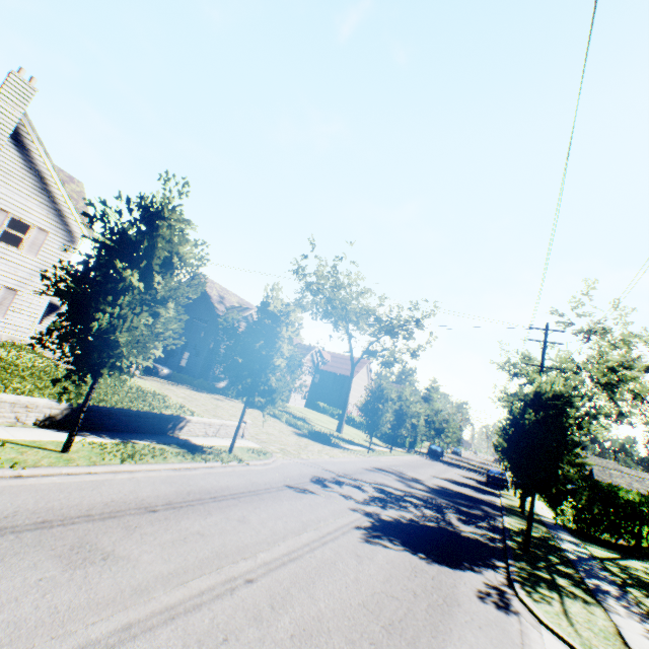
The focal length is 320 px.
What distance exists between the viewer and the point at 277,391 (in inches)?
512

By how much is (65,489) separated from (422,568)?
796cm

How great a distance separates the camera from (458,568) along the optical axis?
837 centimetres

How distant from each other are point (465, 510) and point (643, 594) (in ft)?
20.8

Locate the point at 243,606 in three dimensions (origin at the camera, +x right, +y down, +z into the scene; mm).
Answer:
(-1143, 4005, 4602)

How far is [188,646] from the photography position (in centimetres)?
370

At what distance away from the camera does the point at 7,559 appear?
4.20m

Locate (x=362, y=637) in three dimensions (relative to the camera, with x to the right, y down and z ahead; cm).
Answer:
(55, 452, 468)

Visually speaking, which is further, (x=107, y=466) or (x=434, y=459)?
(x=434, y=459)

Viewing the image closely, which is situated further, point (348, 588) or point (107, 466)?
point (107, 466)

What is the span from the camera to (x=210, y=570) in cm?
521

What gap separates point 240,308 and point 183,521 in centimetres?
3008

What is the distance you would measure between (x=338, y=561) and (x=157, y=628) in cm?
395

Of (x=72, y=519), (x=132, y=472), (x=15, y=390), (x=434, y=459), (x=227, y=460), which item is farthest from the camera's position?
(x=434, y=459)

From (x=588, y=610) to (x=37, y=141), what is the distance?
2801 centimetres

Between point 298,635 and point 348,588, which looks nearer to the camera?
point 298,635

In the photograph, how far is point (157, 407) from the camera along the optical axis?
1736cm

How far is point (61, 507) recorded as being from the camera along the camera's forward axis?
19.0ft

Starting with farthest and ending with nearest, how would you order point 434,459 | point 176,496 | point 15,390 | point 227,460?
point 434,459 → point 15,390 → point 227,460 → point 176,496

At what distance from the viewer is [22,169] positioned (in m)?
16.6

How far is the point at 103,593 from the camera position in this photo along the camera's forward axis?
411 centimetres

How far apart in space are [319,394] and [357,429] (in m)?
11.7

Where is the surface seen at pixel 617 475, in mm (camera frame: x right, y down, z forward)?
(45670, 23508, 50656)
